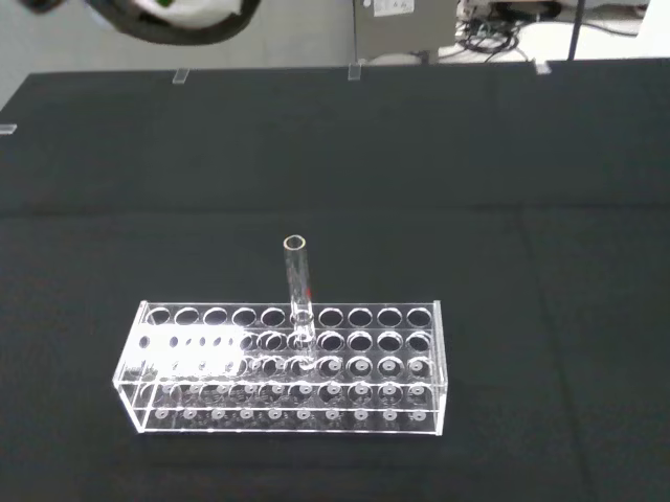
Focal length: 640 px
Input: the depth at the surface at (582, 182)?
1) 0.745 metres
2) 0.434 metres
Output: 1)
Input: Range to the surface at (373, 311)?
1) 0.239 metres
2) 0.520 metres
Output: 2)
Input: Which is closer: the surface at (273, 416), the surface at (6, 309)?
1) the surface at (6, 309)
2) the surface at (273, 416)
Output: 2)
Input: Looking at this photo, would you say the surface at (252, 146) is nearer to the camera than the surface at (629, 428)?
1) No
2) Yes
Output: 1)
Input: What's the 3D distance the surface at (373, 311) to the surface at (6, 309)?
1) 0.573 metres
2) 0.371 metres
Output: 2)
